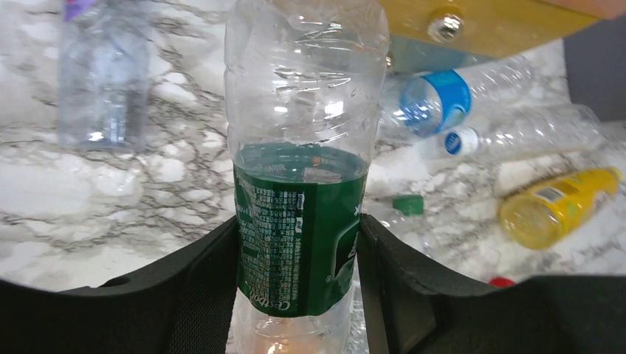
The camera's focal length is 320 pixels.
**Question:** Out of the green label and the yellow bottle, which one is the farther away?
**Answer:** The yellow bottle

**Question:** 1.2in wide hole, the green label pass or not
**Answer:** No

